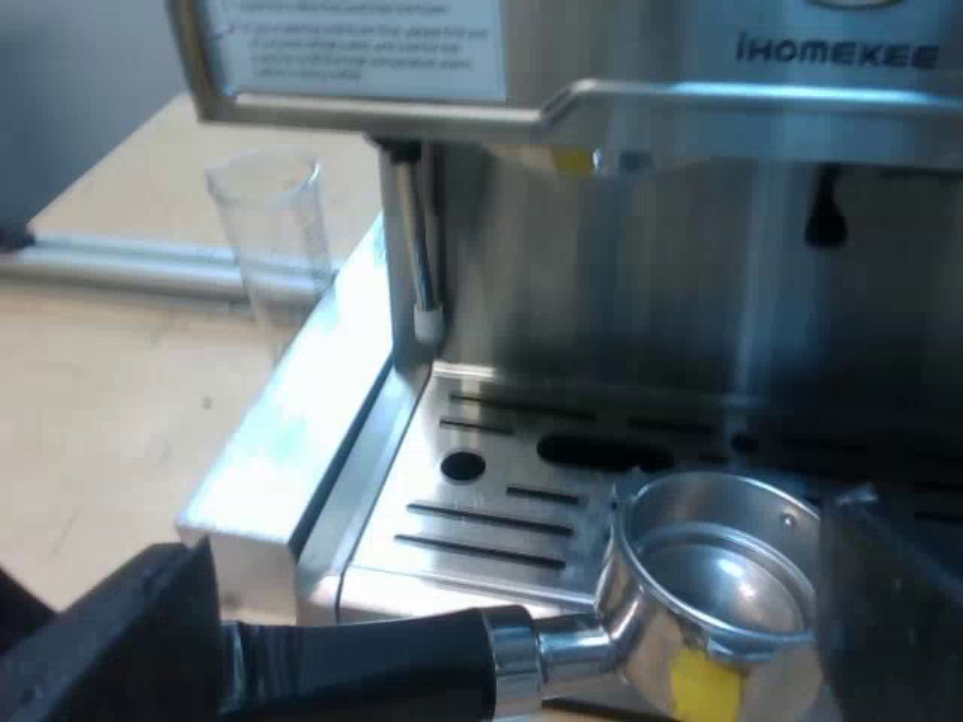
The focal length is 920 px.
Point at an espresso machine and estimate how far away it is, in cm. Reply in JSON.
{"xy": [664, 248], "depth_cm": 35.5}
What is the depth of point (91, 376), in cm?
52.7
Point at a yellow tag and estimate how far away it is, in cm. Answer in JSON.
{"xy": [707, 688], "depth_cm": 20.9}
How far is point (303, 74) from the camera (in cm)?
22.3
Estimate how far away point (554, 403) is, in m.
0.40
